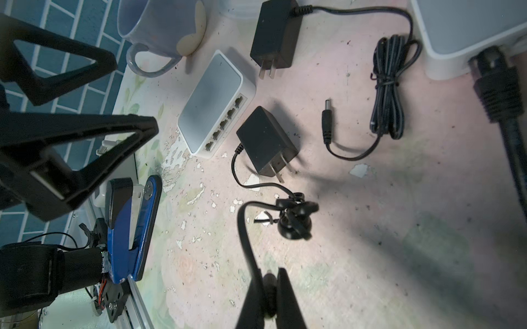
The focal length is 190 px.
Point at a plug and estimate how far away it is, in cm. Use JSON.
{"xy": [279, 22], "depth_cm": 16.6}
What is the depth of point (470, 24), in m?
0.096
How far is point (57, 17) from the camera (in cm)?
39.0
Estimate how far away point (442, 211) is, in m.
0.111
